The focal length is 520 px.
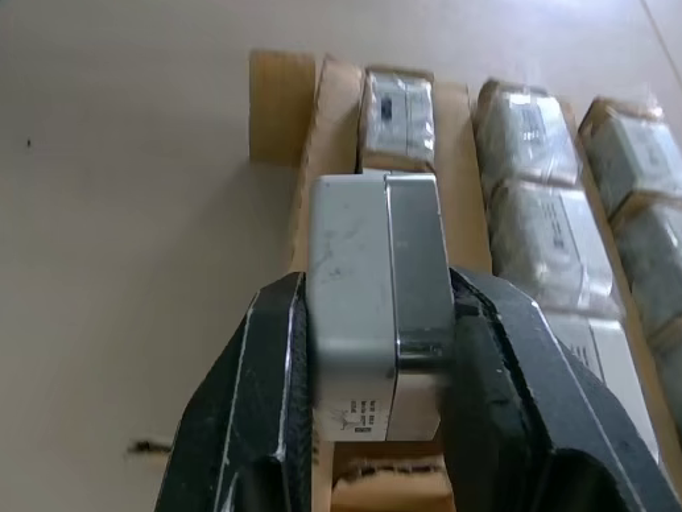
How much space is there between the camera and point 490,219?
17.0 cm

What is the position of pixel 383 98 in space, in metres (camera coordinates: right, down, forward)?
(0.015, -0.056, 0.185)

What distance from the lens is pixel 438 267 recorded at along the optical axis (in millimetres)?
85

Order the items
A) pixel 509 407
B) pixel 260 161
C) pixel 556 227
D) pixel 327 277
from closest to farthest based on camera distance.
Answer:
pixel 509 407 < pixel 327 277 < pixel 556 227 < pixel 260 161

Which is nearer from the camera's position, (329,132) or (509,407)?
(509,407)

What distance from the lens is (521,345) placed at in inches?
2.67

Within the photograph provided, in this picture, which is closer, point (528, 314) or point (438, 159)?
point (528, 314)

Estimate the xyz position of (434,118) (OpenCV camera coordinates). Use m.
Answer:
(0.036, -0.053, 0.200)

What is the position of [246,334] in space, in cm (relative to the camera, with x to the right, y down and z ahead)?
(-1.3, 1.1, 7.3)

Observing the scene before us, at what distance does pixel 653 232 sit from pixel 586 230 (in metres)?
0.025

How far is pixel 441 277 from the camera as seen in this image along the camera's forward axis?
3.30 inches

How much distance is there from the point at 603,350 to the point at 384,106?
10.4 centimetres

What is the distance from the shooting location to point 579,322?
14.0 centimetres

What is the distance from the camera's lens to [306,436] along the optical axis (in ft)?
0.222

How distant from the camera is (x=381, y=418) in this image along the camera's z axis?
8.7 centimetres

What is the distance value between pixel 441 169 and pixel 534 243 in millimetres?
45

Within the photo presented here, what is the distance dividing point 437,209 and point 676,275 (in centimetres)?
10.5

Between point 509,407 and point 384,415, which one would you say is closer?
point 509,407

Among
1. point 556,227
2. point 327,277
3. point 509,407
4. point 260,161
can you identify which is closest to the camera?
point 509,407

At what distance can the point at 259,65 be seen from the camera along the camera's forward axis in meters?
0.202

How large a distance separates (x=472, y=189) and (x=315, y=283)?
11.2 cm

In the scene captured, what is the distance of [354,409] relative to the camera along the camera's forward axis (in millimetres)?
85

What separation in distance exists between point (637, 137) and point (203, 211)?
0.543ft
